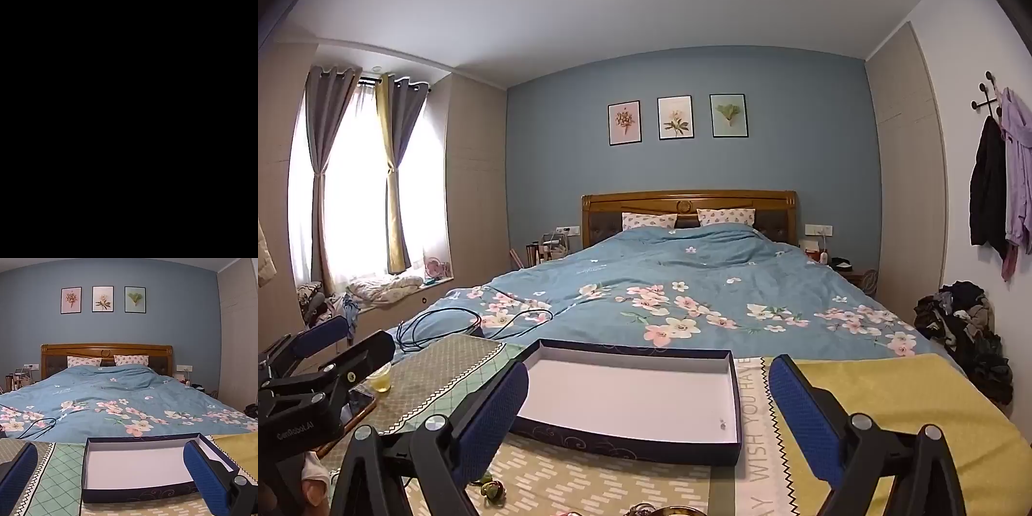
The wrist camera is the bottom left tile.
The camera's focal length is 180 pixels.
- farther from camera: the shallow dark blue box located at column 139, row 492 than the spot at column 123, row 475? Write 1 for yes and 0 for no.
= 0
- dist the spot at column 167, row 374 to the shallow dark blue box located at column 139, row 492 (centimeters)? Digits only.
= 228
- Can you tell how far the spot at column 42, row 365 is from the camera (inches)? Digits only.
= 90
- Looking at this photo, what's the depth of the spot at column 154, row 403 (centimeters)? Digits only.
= 119
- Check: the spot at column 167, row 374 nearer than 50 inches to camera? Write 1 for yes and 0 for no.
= 0
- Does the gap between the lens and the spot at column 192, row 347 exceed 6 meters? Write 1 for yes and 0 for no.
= 0
